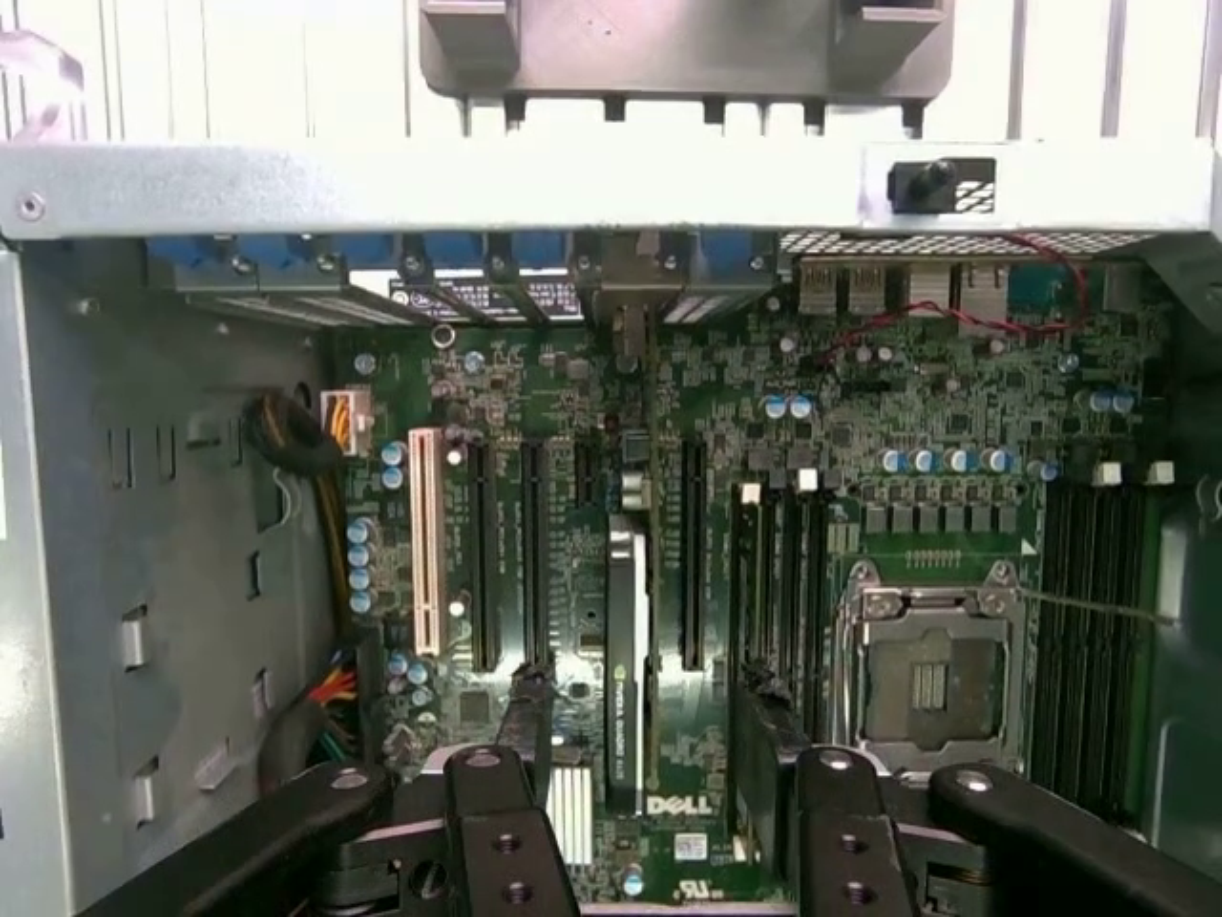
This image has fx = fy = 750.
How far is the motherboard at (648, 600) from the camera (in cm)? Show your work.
Actual size: about 30.4 cm
Opposite edges: (378, 637), (1148, 532)
Apparent size = sqrt((1148 - 378)^2 + (637 - 532)^2) = 777 px
Distance from the camera = focal length * actual size / apparent size = 750 * 30.4 / 777 = 29.3 cm
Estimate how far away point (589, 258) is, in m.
0.176
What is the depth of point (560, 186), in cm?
13.6
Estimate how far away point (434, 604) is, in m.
0.283
